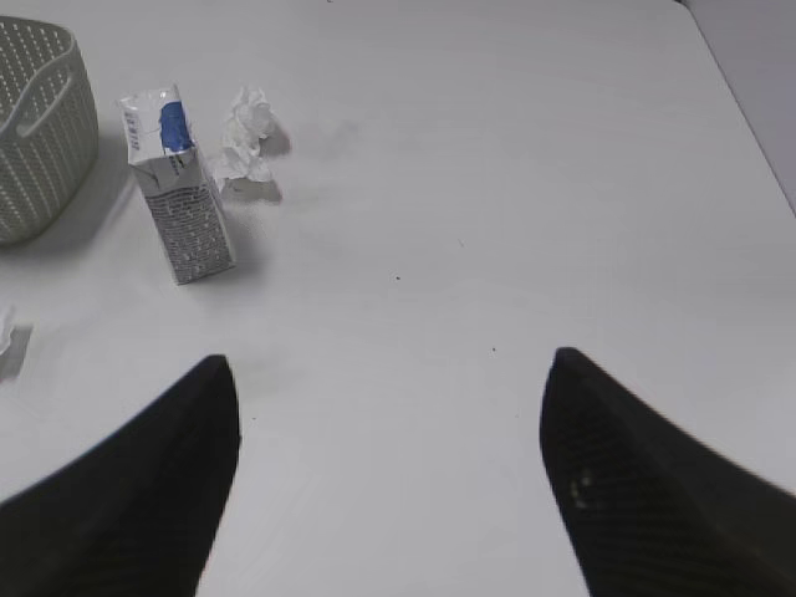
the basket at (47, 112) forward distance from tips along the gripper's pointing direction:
28.9 centimeters
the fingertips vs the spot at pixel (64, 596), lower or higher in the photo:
Higher
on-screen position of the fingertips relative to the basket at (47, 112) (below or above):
Below
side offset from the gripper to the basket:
Left: 20.6 centimeters
